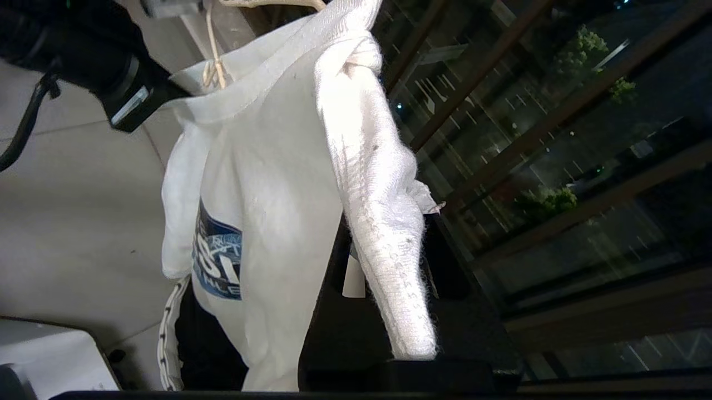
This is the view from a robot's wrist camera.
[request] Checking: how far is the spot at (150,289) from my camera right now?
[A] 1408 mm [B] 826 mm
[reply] B
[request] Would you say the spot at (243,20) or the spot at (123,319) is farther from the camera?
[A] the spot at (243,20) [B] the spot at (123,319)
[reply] A
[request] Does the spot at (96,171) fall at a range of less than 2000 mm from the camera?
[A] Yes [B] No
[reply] A
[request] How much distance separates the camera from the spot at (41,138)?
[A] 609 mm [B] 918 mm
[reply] B
